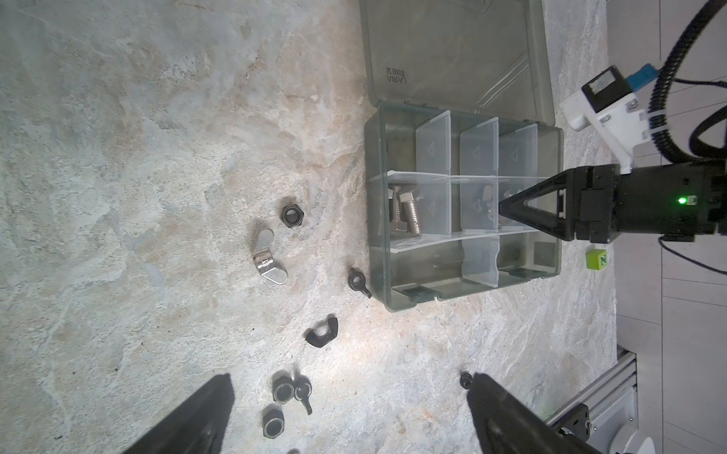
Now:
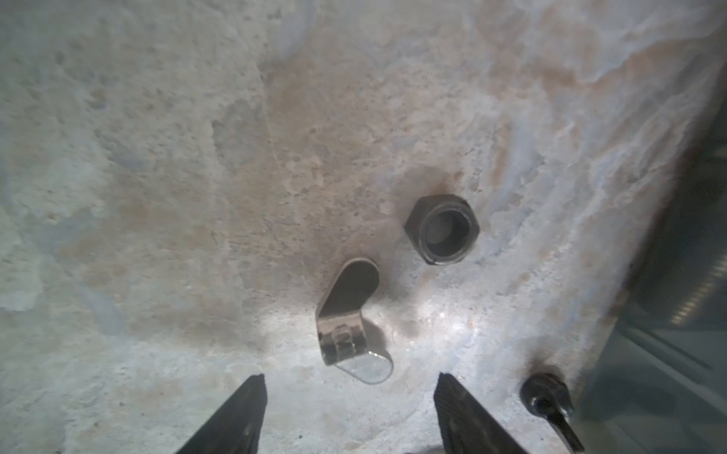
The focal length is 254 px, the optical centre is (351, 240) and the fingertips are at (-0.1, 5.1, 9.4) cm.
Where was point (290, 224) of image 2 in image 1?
[236, 223]
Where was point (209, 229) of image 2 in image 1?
[204, 230]
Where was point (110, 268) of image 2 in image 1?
[159, 253]
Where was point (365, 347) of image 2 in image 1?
[274, 266]
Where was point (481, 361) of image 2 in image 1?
[326, 270]
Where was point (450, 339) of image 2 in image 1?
[310, 262]
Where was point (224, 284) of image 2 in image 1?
[210, 252]
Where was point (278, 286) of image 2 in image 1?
[234, 249]
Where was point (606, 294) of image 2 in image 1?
[363, 233]
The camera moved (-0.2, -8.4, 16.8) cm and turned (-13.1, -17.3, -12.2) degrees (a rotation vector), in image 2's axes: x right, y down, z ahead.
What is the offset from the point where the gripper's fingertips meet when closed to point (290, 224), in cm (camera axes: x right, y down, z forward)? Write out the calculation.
Match in image 1: (236, 223)
Lens distortion: small
Corrected for the turn = (236, 223) rotated by (13.1, 17.3, 12.2) degrees = (328, 151)
Shift in y = 151 - 224 = -73 px
Pixels from centre = 151 - 240 = -89 px
Depth = (focal length * move down - pixels from centre * move ahead) / shift = (254 * (-8.4) - (-89) * 16.8) / (-73) = (-2133.6 - (-1495.2)) / (-73) = -638.4 / (-73) = 8.7 cm
Right of the camera = (x - centre x) * depth / focal length = (290 - 351) * 8.7 / 254 = -2.1 cm
Down from the camera = (y - centre y) * depth / focal length = (224 - 240) * 8.7 / 254 = -0.5 cm
Offset = (right, down, depth) - fingertips = (-2.1, -0.5, 8.7) - (-0.1, 5.1, 9.4) = (-2.0, -5.6, -0.7) cm
Between the fingers? no
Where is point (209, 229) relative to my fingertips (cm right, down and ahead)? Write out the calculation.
Match in image 1: (204, 230)
Lens distortion: small
Corrected for the turn = (204, 230) rotated by (13.1, 17.3, 12.2) degrees = (300, 153)
Shift in x = 300 - 209 = 91 px
Pixels from centre = 300 - 351 = -51 px
Depth = (focal length * move right - pixels from centre * move ahead) / shift = (254 * (-0.2) - (-51) * 16.8) / 91 = (-50.8 - (-856.8)) / 91 = 806 / 91 = 8.9 cm
Right of the camera = (x - centre x) * depth / focal length = (209 - 351) * 8.9 / 254 = -5.0 cm
Down from the camera = (y - centre y) * depth / focal length = (229 - 240) * 8.9 / 254 = -0.4 cm
Offset = (right, down, depth) - fingertips = (-5.0, -0.4, 8.9) - (-0.1, 5.1, 9.4) = (-4.9, -5.5, -0.5) cm
Between the fingers? no
